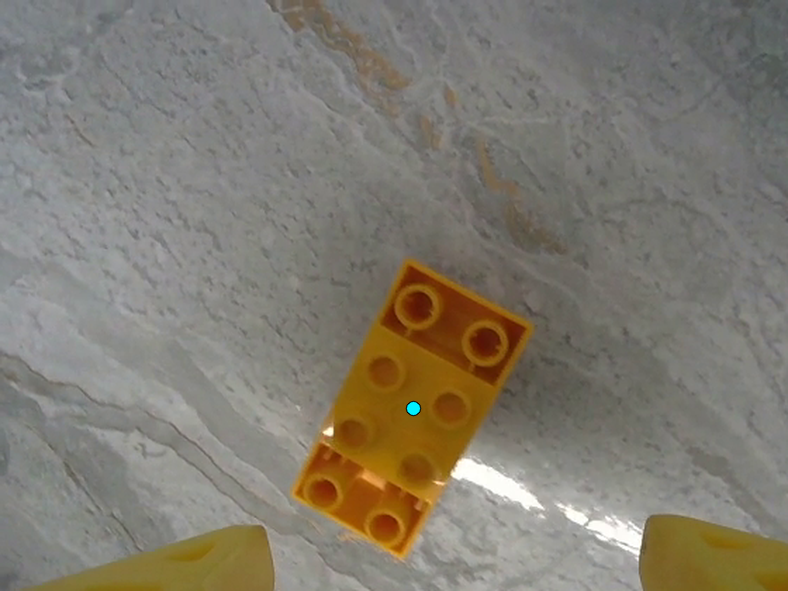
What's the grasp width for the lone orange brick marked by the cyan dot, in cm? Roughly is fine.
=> 3
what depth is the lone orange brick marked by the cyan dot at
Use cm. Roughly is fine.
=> 12
